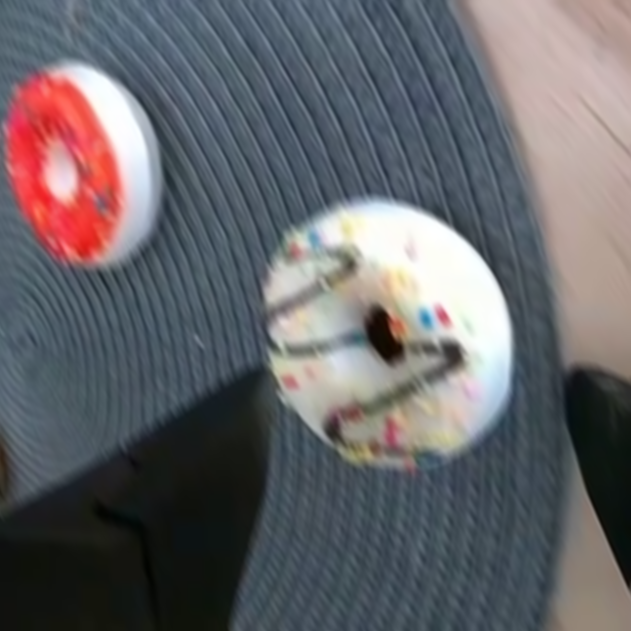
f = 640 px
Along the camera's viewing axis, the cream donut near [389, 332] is 107 mm out.
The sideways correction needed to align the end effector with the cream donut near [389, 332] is 8 mm left.
